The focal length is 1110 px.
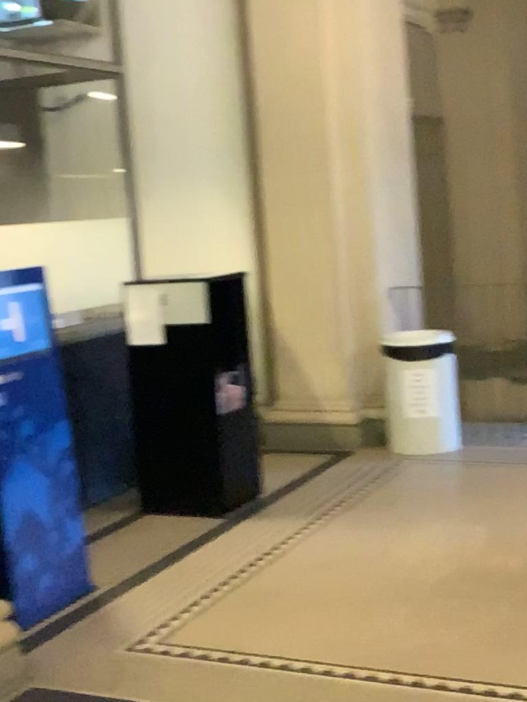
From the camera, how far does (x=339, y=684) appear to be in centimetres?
367

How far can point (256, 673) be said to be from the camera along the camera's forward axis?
381 centimetres

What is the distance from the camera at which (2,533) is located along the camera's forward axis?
454 cm

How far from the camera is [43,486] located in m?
4.61

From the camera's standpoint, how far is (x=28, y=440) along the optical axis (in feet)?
14.9

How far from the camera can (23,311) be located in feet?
14.6

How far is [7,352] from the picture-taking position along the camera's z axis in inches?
174

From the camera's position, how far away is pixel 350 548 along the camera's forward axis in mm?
5010
